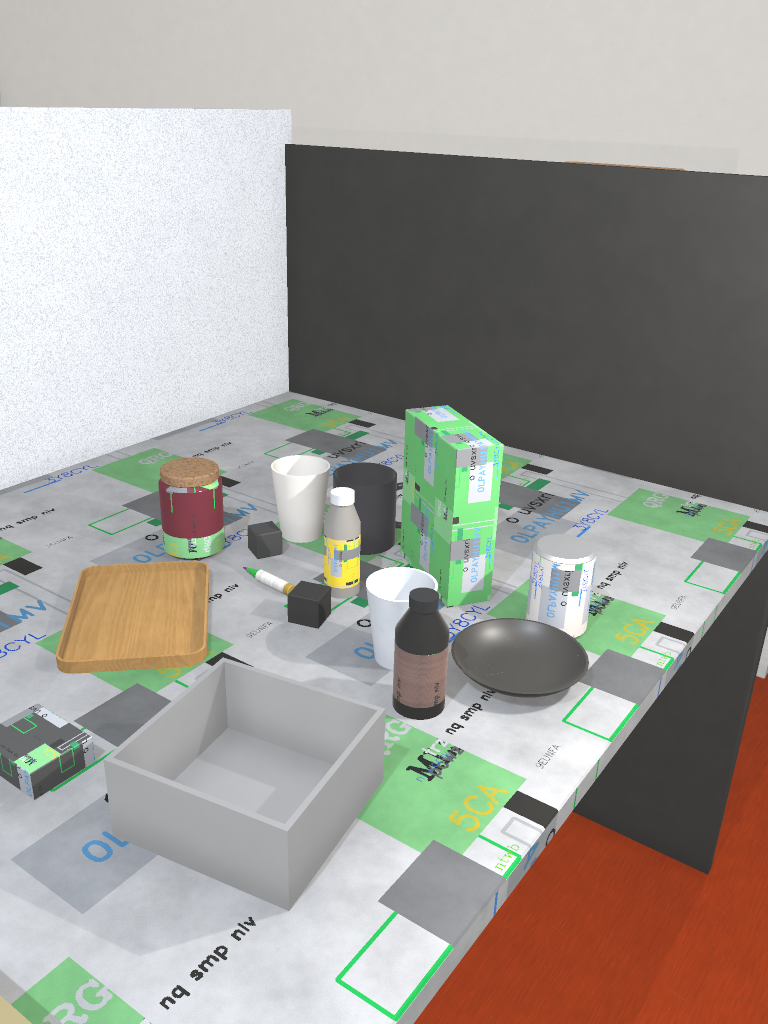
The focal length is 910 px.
how far the box seen at column 450, row 502 from the spot at column 485, row 328
In cm, please. Return JSON.
Answer: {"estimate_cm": 63.9}
Camera-to-can seen at column 561, row 582 range? In cm, please. Return JSON.
Answer: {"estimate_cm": 105.9}
what depth is the box seen at column 450, row 502 at
In cm, please. Return JSON.
Answer: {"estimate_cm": 110.7}
Check: the spot at column 618, row 586 nearer than 200 cm to camera? Return JSON.
Answer: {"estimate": true}
